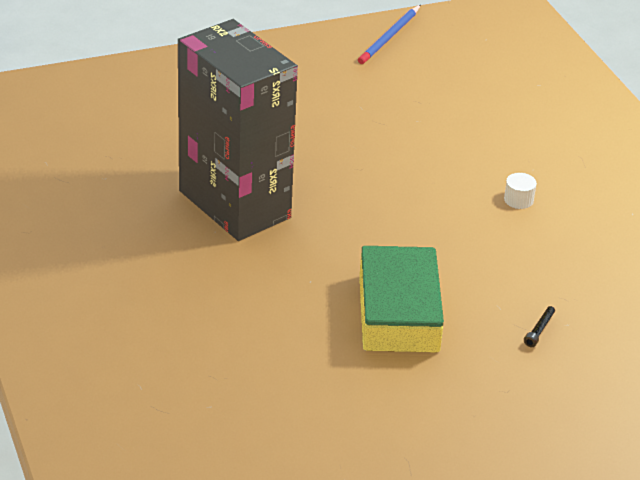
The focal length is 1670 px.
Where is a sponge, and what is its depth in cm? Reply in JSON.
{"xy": [400, 299], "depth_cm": 141.9}
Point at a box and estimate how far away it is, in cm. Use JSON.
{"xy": [236, 127], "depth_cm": 145.3}
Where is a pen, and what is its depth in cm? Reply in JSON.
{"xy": [388, 35], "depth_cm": 180.6}
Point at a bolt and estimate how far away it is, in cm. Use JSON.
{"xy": [538, 328], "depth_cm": 143.8}
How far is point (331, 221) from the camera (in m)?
1.558
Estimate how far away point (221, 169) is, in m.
1.502
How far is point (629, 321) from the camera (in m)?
1.465
